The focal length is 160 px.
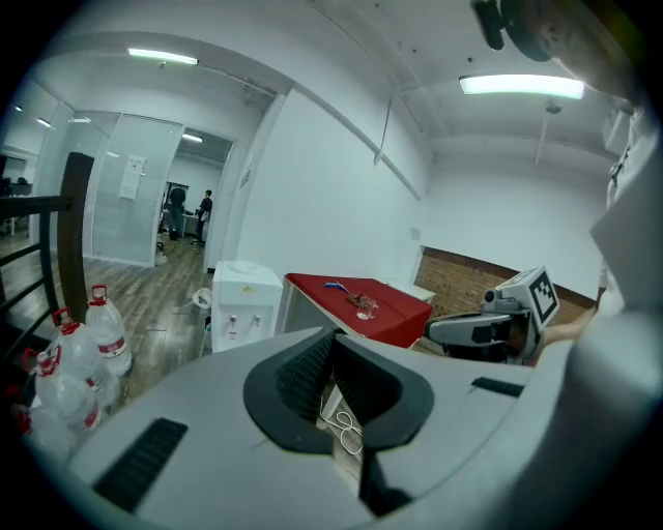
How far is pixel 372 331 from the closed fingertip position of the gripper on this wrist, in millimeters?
625

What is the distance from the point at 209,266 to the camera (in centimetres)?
229.8

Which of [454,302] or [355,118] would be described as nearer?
[355,118]

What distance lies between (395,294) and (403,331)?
0.57 meters

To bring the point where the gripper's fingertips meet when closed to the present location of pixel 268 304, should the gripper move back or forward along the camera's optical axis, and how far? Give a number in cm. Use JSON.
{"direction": "forward", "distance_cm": 54.8}

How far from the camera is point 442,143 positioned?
1.85 meters

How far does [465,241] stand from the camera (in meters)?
1.87

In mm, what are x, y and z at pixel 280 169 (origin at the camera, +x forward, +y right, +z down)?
(935, -341, -627)

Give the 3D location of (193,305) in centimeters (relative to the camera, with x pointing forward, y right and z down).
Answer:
(139.0, -154.3, 48.8)

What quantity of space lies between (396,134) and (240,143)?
241.6 cm

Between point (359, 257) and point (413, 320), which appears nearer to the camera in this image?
point (413, 320)

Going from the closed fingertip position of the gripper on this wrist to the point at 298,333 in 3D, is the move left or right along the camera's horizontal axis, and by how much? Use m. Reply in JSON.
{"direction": "left", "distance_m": 0.029}

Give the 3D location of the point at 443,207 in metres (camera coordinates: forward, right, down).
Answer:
(2.108, 1.796, -0.877)

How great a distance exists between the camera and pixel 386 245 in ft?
6.33

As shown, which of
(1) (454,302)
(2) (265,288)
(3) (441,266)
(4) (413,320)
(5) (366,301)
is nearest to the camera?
(2) (265,288)

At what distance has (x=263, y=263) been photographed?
1044 millimetres

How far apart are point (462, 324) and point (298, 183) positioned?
46.06 inches

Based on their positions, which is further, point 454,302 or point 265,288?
point 454,302

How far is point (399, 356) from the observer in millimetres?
68

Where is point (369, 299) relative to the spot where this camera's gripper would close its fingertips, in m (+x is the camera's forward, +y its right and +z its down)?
(0.674, 0.189, 0.139)

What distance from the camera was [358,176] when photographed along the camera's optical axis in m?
1.36

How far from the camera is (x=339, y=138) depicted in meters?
1.12

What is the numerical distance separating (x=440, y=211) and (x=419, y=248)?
70.6 cm

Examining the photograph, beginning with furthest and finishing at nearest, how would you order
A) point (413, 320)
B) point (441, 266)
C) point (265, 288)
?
point (441, 266) > point (413, 320) > point (265, 288)

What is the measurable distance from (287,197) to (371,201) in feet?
3.00

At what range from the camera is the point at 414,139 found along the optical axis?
172.3 centimetres

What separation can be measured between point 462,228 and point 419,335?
180.2 centimetres
